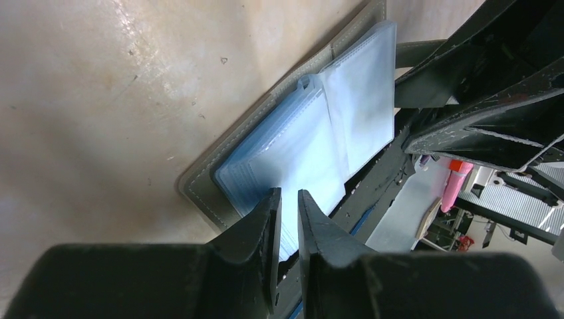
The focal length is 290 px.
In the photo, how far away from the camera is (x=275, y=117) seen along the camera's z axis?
131 millimetres

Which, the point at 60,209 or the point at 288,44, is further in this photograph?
the point at 288,44

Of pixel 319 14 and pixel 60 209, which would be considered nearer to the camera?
pixel 60 209

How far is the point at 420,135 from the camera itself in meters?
0.174

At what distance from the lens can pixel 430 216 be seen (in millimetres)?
749

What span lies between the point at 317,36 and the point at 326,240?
107mm

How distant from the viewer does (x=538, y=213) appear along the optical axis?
4.040 m

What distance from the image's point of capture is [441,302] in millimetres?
30

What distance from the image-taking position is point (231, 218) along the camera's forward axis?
14.2 cm

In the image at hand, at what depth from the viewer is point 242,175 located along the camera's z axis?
12.3 centimetres

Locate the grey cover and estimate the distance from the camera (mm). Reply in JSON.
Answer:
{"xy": [216, 169], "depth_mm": 121}

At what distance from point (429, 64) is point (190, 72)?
0.159 metres

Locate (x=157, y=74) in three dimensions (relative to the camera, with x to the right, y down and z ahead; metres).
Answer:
(-0.041, -0.027, 0.091)

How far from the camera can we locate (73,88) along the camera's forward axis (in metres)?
0.075

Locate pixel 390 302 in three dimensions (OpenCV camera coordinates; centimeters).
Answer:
(1.1, 1.5, 3.0)

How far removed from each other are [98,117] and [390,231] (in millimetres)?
455

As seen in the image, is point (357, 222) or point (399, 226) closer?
point (357, 222)

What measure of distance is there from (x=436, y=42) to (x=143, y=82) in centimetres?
21.3
